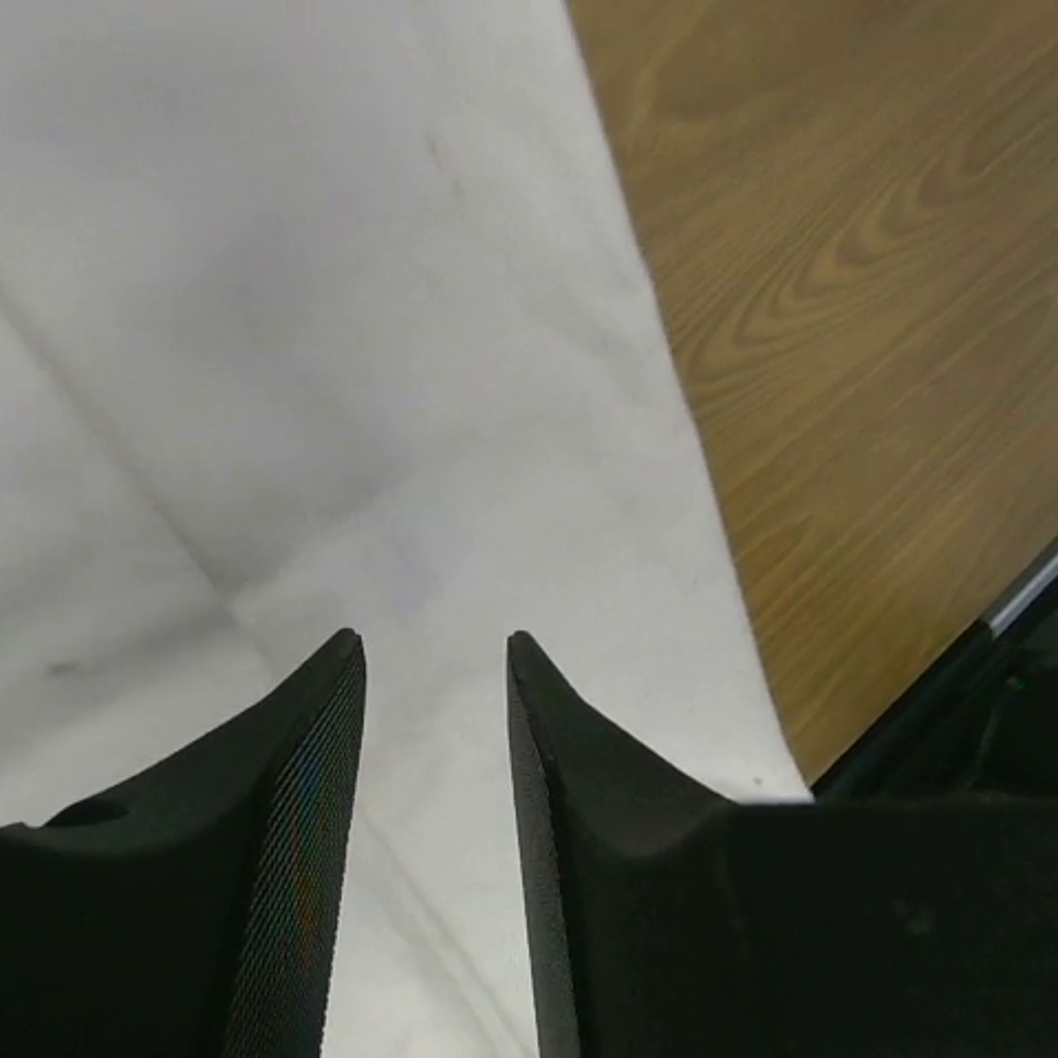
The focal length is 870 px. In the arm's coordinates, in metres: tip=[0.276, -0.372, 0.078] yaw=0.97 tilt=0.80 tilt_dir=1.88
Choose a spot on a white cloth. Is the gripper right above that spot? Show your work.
White cloth: pixel (208, 331)
Where the gripper would land: (302, 564)
Error right in the image: about -0.018 m
Error up in the image: about 0.052 m
Image right, in the arm's axes = (cos(yaw), sin(yaw)) = (cos(0.97), sin(0.97)) = (0.565, 0.825)
Image up, in the arm's axes = (-sin(yaw), cos(yaw)) = (-0.825, 0.565)
Move = error right * image right + error up * image up = -0.018 * (0.565, 0.825) + 0.052 * (-0.825, 0.565) = (-0.053, 0.015) m
Target = tip + move = (0.276, -0.372) + (-0.053, 0.015) = (0.223, -0.357) m
Length of the move = sqrt((-0.053)^2 + 0.015^2) = 0.055 m
Lined up (within 0.02 m)? 0.055 >= 0.02, so no
